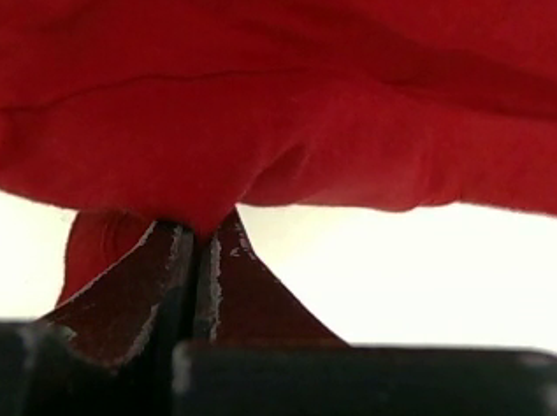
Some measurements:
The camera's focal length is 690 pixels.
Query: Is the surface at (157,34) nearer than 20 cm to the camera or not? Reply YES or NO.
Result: NO
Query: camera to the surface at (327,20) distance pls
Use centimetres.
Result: Somewhere near 30.8 cm.
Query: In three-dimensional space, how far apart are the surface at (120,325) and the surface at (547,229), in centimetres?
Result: Looks like 42.8 cm.
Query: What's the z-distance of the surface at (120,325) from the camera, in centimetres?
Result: The camera is 7.9 cm from the surface at (120,325).
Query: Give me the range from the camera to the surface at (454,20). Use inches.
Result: It's about 13.2 in away.
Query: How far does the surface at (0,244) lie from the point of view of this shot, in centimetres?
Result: 29.7 cm from the camera.
